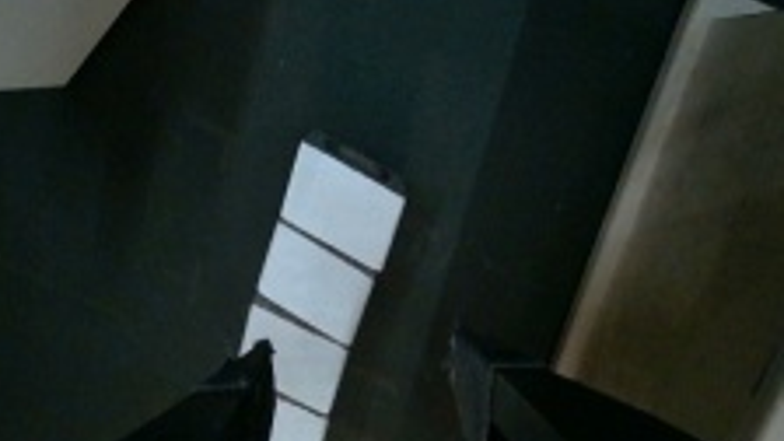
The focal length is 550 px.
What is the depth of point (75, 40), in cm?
19.8
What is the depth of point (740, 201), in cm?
14.2
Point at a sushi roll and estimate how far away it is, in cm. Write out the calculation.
Location: (327, 288)
Opposite edges: (262, 289), (358, 321)
Apparent size = √((358 - 262)² + (321 - 289)²) = 101 px
Actual size ≈ 3.5 cm
Distance = focal length · actual size / apparent size = 550 · 3.5 / 101 = 19.1 cm
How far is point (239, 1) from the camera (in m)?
0.213
